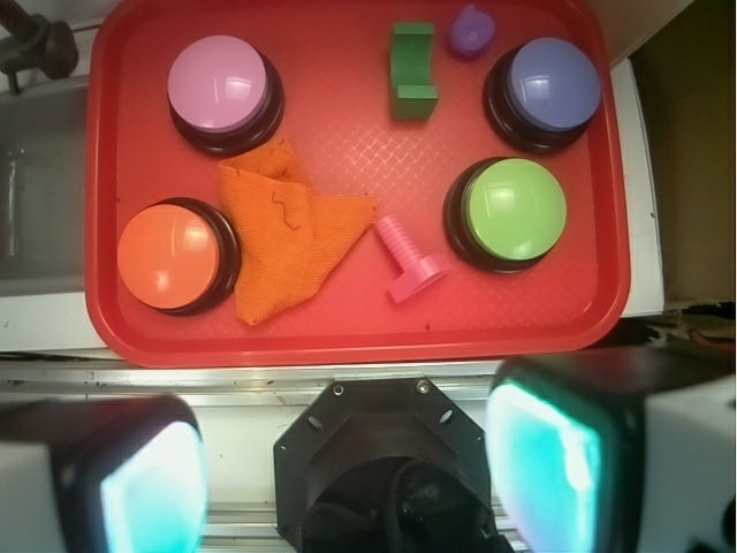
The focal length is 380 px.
**Question:** I'd like the distance from the camera to the red tray located at (346,334). (Unit: cm)
**Answer:** Approx. 28.5 cm

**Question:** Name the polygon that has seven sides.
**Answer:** A polygon with seven sides is called a heptagon.

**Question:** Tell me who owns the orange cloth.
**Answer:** I can't tell who owns the orange cloth from a photo.

**Question:** What's the camera depth reading for the pink bolt located at (409,257)? (Unit: cm)
**Answer:** Approx. 26.4 cm

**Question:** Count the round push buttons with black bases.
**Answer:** There are four round push buttons with black bases.

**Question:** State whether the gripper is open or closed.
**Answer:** The gripper is open, with its two fingers spread wide apart.

**Question:** Need depth of point (486,156) from the camera. (Unit: cm)
**Answer:** Approx. 28.9 cm

